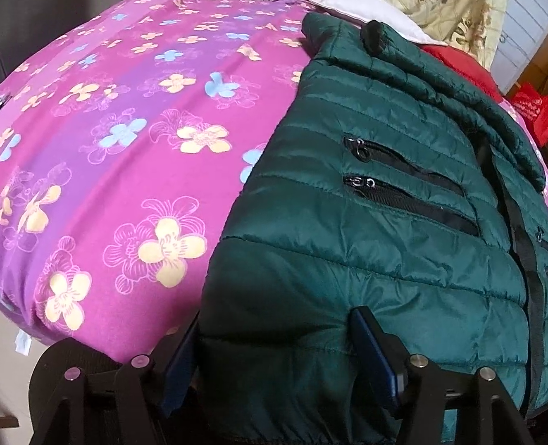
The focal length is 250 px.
Range to pixel (325, 276)?
(A) 30 millimeters (B) 109 millimeters (C) 16 millimeters (D) 57 millimeters
(B) 109 millimeters
In terms of distance to the camera, which is greater: pixel (153, 314) or pixel (419, 86)?
(A) pixel (419, 86) (B) pixel (153, 314)
(A) pixel (419, 86)
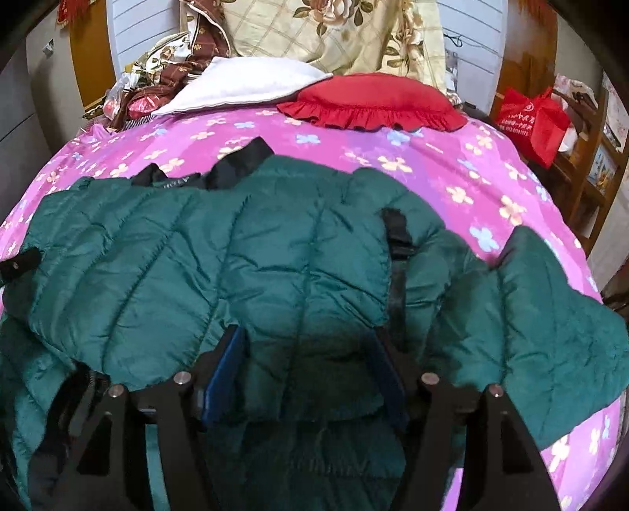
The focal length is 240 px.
Range to pixel (340, 364)?
(A) 100 millimeters (B) 157 millimeters (C) 248 millimeters (D) 391 millimeters
(A) 100 millimeters
In terms of distance to the camera, which is greater: pixel (379, 368) or pixel (366, 123)?
(A) pixel (379, 368) (B) pixel (366, 123)
(B) pixel (366, 123)
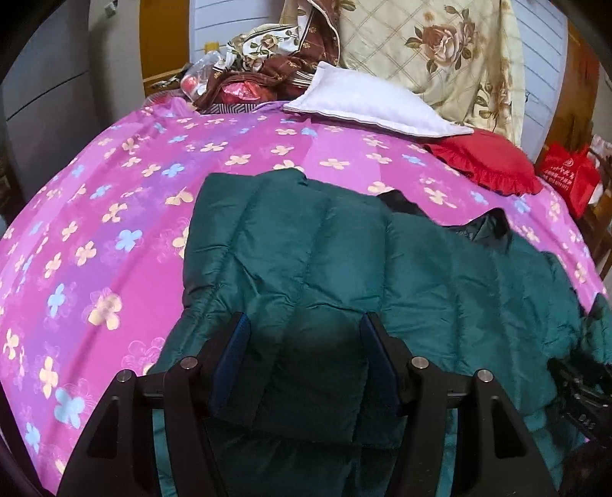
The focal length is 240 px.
Range to pixel (123, 228)?
(A) 218 millimeters (B) 427 millimeters (C) 839 millimeters
(A) 218 millimeters
In terms of distance to the camera, which is greater: pixel (272, 70) or pixel (428, 114)?
(A) pixel (272, 70) (B) pixel (428, 114)
(A) pixel (272, 70)
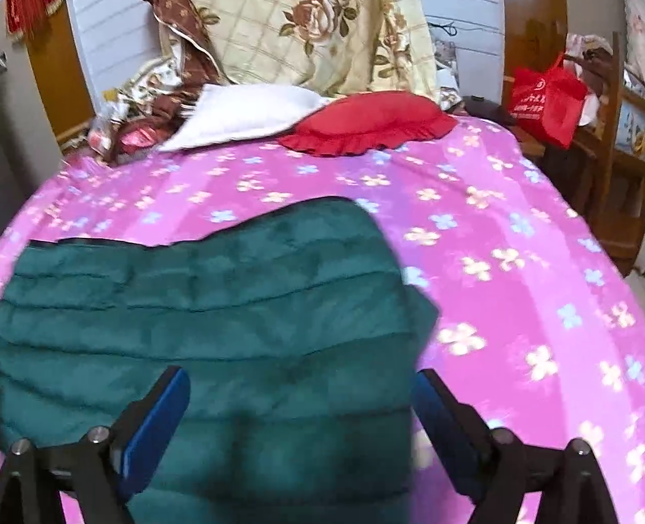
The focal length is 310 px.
Range to pixel (245, 284)?
(A) 345 millimeters (B) 91 millimeters (C) 142 millimeters (D) 221 millimeters
(D) 221 millimeters
In terms of distance to the camera, which is greater: pixel (49, 173) or pixel (316, 52)?
(A) pixel (316, 52) (B) pixel (49, 173)
(B) pixel (49, 173)
